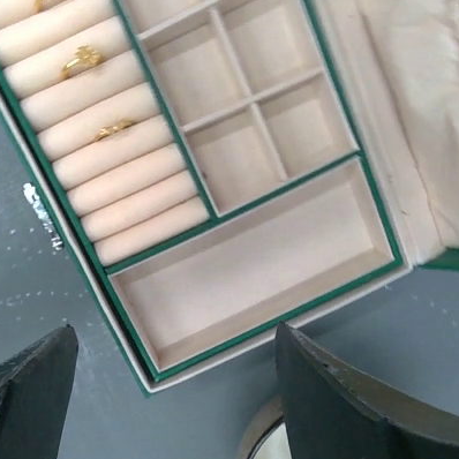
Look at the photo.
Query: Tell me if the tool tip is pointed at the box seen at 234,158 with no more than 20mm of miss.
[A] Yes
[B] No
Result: B
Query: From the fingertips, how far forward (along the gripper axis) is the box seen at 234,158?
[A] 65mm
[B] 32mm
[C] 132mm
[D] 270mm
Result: C
